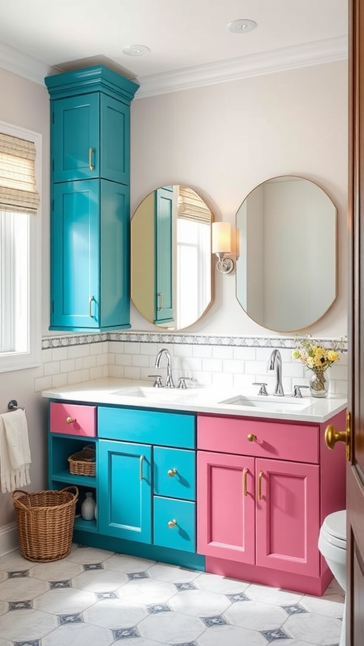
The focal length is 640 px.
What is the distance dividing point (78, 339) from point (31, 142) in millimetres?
1233

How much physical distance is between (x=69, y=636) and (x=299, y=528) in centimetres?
114

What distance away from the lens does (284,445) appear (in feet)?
9.96

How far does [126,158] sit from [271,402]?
178 cm

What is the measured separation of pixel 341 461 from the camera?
321cm

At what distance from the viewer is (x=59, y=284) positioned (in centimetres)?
386

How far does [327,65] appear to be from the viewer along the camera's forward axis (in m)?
3.45

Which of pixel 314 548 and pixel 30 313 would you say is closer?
pixel 314 548

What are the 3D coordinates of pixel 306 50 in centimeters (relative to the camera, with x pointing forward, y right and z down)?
(345, 67, -148)

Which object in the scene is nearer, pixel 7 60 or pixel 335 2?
pixel 335 2

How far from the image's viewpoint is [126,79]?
3.86 m

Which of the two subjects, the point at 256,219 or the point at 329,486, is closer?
the point at 329,486

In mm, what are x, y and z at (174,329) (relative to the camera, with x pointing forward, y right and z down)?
(3949, -49, 41)

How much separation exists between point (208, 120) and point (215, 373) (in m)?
1.52

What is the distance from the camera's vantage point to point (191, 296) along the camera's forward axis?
387cm

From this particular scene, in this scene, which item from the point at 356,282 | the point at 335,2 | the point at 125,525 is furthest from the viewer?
the point at 125,525

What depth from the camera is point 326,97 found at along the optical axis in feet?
11.3

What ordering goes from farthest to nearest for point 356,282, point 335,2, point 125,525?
point 125,525 > point 335,2 > point 356,282

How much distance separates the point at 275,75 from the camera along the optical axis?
3.60 meters

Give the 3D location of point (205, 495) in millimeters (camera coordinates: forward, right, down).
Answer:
(3234, 120, 875)

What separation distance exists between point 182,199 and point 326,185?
89 centimetres

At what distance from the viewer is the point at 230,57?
11.9 ft

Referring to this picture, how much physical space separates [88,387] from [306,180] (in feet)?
5.75
